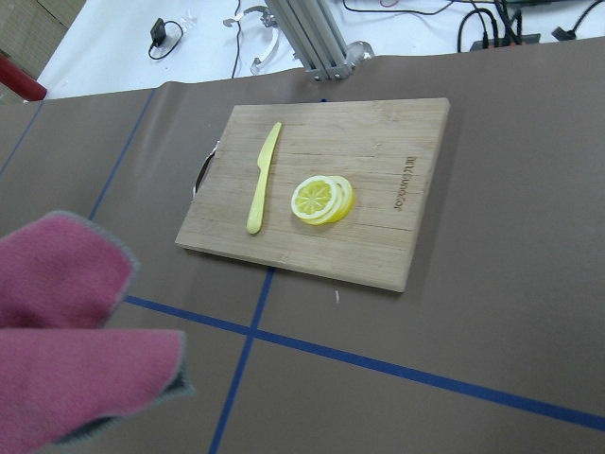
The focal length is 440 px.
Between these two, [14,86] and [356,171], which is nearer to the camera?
[356,171]

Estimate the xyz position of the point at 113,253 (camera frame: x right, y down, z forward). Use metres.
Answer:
(-0.121, 0.018, 0.278)

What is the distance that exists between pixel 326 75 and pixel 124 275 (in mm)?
452

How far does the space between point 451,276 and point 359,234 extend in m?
0.11

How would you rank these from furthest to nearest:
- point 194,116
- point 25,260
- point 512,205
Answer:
point 194,116
point 512,205
point 25,260

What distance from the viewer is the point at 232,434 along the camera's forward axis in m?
0.47

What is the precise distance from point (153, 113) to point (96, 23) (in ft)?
2.70

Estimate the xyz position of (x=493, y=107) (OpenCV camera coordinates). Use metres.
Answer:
(0.217, -0.135, 0.499)

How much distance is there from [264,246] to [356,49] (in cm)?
31.9

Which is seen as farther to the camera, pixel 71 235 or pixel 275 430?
pixel 275 430

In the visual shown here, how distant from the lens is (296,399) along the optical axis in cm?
45.1

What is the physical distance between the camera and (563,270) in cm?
39.4

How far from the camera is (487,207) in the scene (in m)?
0.45

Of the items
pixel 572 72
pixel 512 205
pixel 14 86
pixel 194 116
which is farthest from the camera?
pixel 14 86

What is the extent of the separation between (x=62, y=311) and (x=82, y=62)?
1.29 metres

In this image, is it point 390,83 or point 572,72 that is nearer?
point 572,72

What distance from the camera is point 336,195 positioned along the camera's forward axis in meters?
0.50

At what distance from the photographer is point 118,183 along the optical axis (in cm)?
76.5

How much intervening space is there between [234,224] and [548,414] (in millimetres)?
397

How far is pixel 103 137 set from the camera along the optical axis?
85.7 centimetres

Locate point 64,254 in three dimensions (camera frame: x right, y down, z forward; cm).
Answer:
(-14.3, 1.8, 26.2)

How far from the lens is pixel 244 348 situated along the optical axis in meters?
0.51

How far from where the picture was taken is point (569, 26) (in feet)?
1.87
